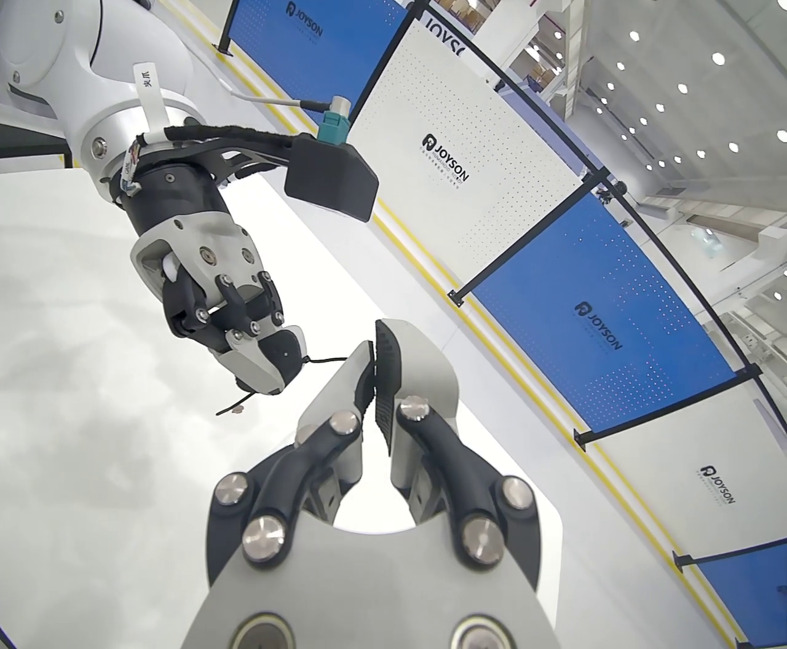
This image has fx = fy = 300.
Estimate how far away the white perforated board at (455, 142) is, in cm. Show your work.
Actual size ≈ 88.6 cm
Edge pixels: (390, 207), (501, 98)
Apparent size = √((501 - 390)² + (207 - 98)²) = 156 px
Distance = focal length · actual size / apparent size = 300 · 88.6 / 156 = 170.4 cm
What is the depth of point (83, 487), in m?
0.24
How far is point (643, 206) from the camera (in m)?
3.97
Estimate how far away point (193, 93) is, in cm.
166.2
